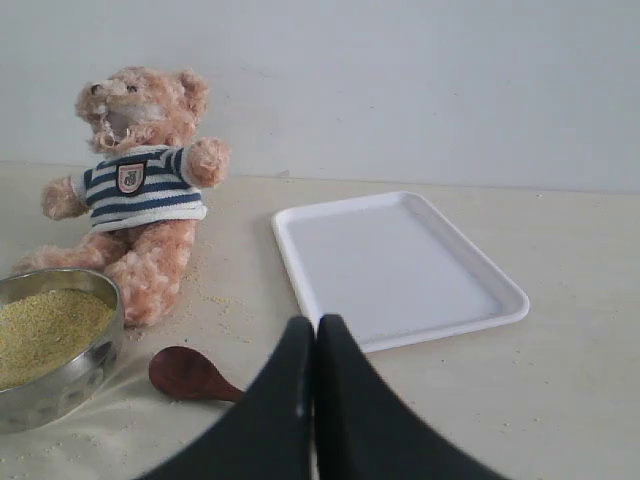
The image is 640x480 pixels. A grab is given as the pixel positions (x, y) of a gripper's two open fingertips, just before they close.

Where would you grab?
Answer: [[134, 387], [238, 365]]

